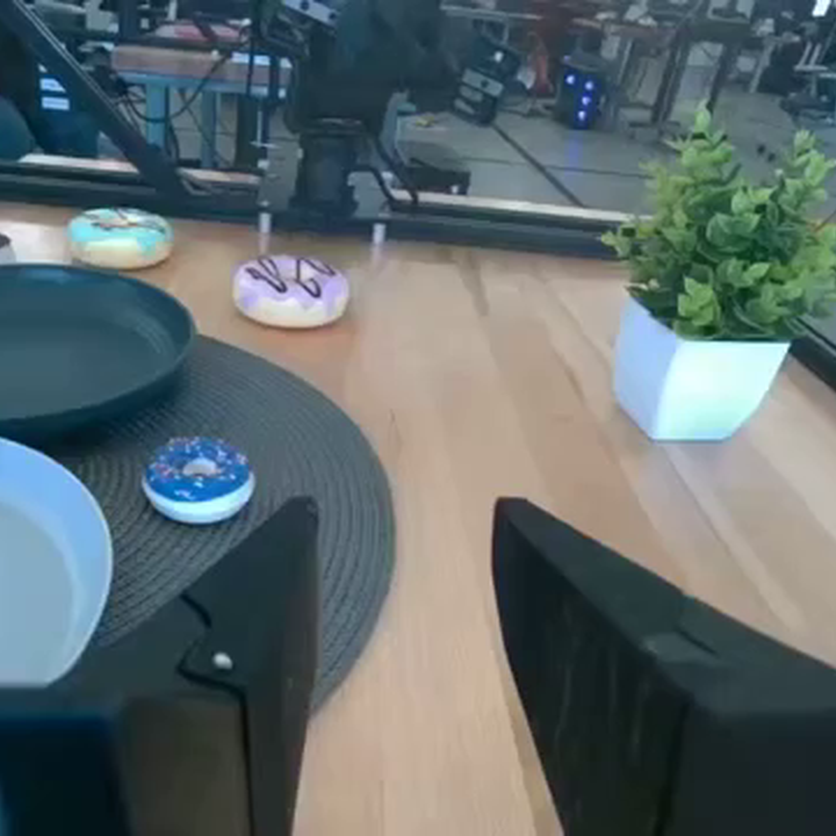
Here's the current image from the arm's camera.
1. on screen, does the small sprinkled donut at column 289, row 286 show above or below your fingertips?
above
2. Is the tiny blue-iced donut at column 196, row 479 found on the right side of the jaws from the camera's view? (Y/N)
N
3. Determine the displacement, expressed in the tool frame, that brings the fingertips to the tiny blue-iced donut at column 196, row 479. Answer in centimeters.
6.6 cm to the left, 8.6 cm down and 20.7 cm forward
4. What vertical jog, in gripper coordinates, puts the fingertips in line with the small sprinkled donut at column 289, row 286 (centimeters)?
4.2 cm down
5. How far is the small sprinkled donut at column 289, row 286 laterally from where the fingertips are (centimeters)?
3.4 cm to the left
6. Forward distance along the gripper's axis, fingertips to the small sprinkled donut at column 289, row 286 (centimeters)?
42.6 cm
